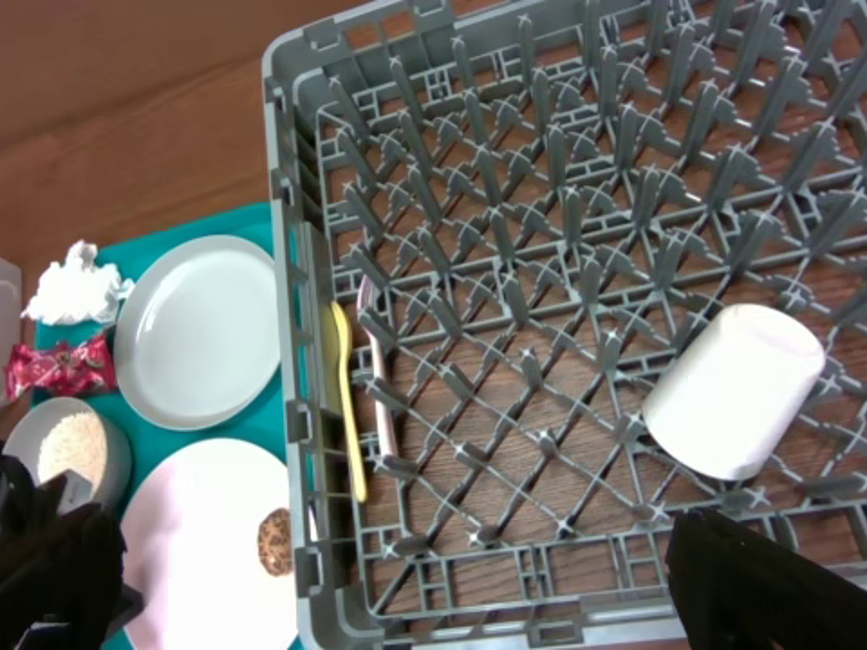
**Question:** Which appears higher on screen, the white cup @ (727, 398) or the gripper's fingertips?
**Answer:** The white cup @ (727, 398) is higher in the picture.

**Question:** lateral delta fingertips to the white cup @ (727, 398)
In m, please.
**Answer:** Approximately 0.185 metres to the right.

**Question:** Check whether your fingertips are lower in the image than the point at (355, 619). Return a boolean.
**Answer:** False.

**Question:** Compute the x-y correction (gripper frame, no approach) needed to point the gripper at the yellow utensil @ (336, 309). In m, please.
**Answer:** Go 0.049 metres to the left and 0.118 metres down.

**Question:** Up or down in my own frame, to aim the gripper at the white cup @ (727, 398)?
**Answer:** In the gripper's frame, pointing straight at the white cup @ (727, 398) requires the gripper to move down.

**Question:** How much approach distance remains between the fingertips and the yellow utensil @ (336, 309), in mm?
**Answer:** It's 367 millimetres.

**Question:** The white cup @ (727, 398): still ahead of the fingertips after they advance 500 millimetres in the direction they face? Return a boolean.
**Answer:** False

